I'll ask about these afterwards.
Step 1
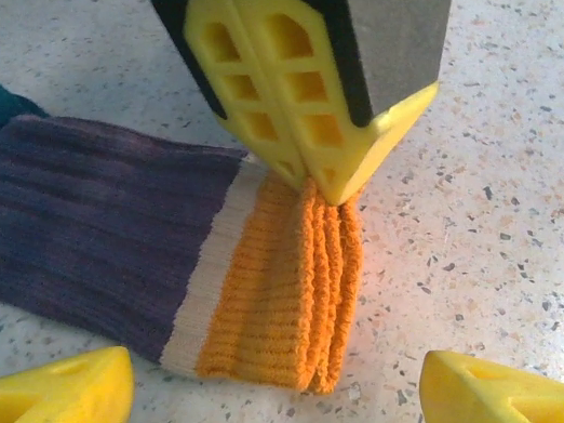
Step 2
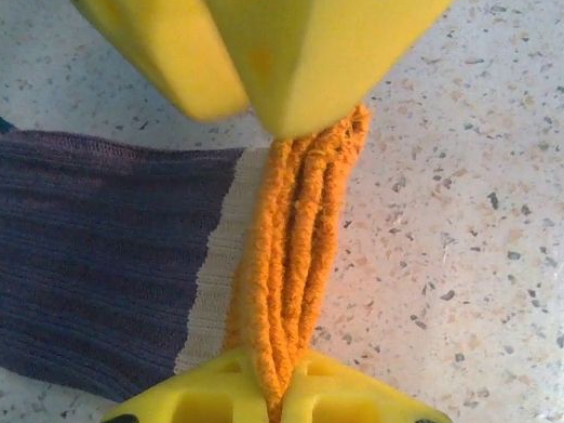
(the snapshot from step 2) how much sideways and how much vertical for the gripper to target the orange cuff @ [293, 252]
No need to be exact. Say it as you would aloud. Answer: right by three millimetres / up by thirty millimetres
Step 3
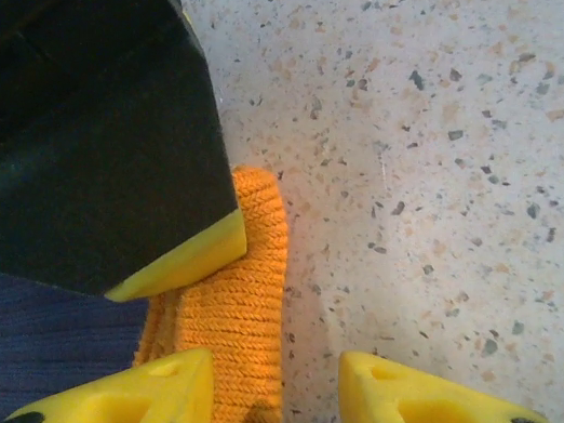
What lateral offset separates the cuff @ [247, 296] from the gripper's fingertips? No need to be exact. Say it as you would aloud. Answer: left by seven millimetres
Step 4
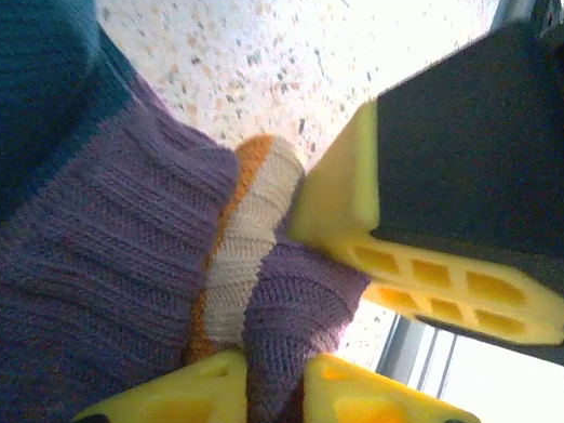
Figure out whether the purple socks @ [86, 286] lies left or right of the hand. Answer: left
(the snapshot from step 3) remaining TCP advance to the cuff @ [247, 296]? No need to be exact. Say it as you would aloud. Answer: twenty-one millimetres
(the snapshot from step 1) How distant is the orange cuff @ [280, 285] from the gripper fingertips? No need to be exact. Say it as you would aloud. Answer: twenty-nine millimetres
